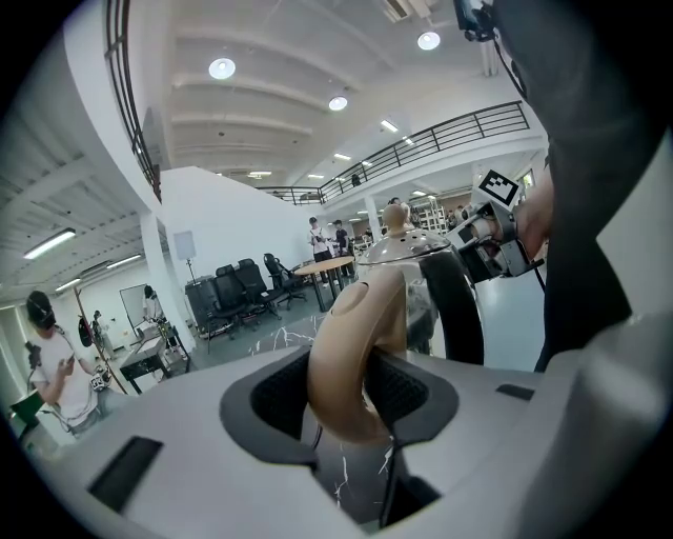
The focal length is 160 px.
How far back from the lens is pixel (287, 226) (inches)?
168.3 in.
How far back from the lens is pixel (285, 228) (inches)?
166.2 in.
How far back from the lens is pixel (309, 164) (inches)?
266.7 in.
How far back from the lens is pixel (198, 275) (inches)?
105.6 in.
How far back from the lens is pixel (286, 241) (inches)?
165.4 in.
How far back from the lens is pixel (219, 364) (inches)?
59.2 in.
